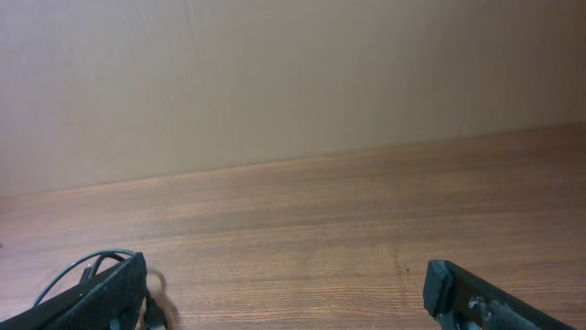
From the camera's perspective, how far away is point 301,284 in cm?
33.1

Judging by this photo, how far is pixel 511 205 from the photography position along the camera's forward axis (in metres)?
0.39

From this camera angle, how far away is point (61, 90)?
2.021ft

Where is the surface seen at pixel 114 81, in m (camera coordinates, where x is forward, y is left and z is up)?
(0.602, 0.358, 0.169)

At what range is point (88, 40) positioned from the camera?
56.9 cm

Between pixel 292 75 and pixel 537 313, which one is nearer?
pixel 537 313

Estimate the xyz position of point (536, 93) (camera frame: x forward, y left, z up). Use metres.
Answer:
(0.568, -0.476, 0.137)

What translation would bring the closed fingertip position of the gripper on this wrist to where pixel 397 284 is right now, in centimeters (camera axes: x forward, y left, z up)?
(21.5, -11.3, -9.1)

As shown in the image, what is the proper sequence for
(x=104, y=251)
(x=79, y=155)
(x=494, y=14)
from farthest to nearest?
(x=79, y=155)
(x=494, y=14)
(x=104, y=251)

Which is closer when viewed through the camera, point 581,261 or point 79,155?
point 581,261

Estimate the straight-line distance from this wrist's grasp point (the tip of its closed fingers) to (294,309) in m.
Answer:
0.24

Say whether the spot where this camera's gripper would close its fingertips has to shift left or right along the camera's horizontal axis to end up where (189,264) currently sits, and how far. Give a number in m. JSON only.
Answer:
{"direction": "left", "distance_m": 0.134}

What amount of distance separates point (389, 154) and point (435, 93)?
147 mm

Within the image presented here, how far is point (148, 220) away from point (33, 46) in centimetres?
42.6

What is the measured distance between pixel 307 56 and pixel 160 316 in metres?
0.47

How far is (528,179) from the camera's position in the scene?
0.44m

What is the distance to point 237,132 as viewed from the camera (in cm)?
63.6

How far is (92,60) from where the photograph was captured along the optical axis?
0.59 m

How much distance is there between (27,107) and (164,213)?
41.8cm

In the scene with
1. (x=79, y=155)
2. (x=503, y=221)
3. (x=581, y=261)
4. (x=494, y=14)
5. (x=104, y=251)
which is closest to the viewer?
(x=581, y=261)

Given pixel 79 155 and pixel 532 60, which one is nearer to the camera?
pixel 532 60

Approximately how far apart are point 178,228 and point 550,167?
0.59 meters

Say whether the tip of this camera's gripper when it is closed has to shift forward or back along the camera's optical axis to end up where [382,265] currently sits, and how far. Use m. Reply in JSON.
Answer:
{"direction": "forward", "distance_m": 0.241}

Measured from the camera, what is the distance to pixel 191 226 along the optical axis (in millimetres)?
473

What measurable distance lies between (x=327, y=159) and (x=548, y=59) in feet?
1.46

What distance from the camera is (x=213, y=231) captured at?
0.45m

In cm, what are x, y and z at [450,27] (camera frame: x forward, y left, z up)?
(52.7, -28.8, 24.5)
